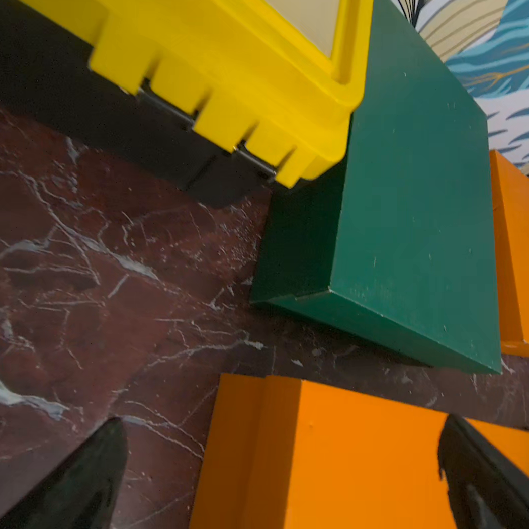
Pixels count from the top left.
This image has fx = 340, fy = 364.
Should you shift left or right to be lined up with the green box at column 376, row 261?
The green box at column 376, row 261? right.
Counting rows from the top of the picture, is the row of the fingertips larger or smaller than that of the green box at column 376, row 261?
The row number is larger for the fingertips.
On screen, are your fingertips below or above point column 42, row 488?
In the image, the fingertips are above point column 42, row 488.
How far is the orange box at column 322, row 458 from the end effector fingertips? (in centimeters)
Approximately 13.3 centimeters.
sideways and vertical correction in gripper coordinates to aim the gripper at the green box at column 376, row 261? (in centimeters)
To line the gripper up with the green box at column 376, row 261 in its own frame, it should move 7.3 centimeters to the right and 4.8 centimeters down.
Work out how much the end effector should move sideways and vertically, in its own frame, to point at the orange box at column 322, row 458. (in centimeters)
Go 2.4 centimeters to the right and 11.5 centimeters down.
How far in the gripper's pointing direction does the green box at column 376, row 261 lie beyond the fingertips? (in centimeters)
Looks like 16.7 centimeters.
